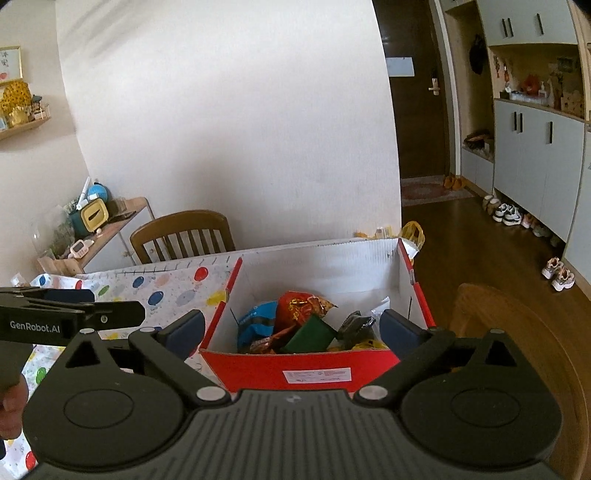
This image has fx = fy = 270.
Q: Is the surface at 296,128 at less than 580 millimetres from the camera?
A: Nope.
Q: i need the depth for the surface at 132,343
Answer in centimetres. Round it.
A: 7 centimetres.
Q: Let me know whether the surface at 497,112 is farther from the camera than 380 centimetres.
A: Nope.
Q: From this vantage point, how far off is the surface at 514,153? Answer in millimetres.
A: 1506 millimetres.
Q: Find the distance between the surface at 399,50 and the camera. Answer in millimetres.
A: 2063 millimetres.
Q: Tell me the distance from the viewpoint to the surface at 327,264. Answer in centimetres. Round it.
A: 47 centimetres.
